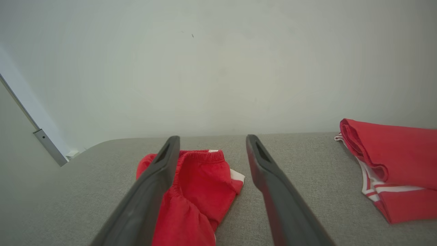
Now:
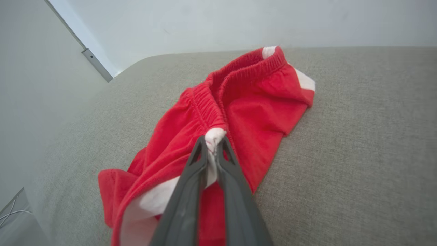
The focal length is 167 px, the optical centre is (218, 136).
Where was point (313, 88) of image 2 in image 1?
[242, 179]
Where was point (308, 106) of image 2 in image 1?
[237, 194]
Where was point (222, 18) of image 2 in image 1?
[176, 110]
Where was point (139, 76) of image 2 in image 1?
[93, 164]
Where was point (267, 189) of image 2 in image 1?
out of view
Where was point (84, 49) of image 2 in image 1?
[36, 129]
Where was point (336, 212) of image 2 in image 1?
out of view
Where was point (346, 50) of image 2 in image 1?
[266, 140]
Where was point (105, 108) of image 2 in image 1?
[50, 202]
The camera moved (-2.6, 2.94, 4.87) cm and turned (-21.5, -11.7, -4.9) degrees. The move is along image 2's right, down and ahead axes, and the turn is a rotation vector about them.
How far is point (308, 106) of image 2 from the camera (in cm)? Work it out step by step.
Same point in image 1: (237, 194)
Lens distortion: small
Without the rotation = (237, 194) rotated by (21.5, 11.7, 4.9) degrees = (269, 133)
Disparity in x = 269 - 308 = -39 px
Pixels from centre = 269 - 218 = 51 px
Depth = (focal length * move right - pixels from centre * move ahead) / disparity = (167 * (-2.6) - 51 * 4.87) / (-39) = (-434.2 - 248.37) / (-39) = -682.57 / (-39) = 17.5 cm
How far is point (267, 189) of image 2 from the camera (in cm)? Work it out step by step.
Same point in image 1: out of view, so can't triangulate
Depth ~ 14.2 cm
